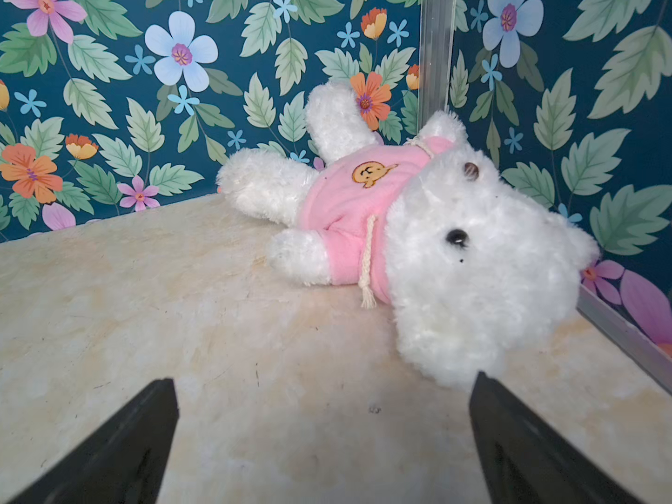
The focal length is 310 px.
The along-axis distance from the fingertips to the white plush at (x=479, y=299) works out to 8 cm.
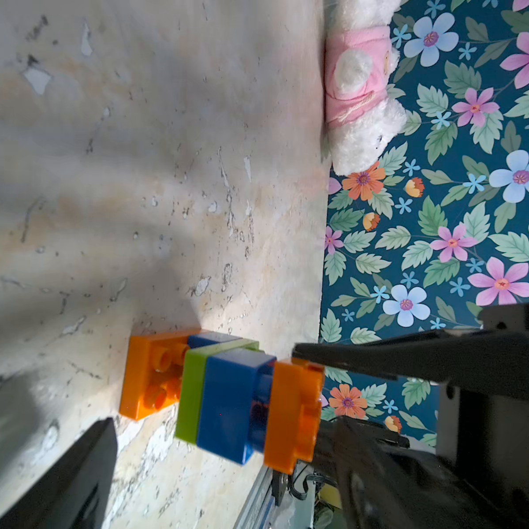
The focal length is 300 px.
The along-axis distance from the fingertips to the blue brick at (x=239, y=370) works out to 2 cm.
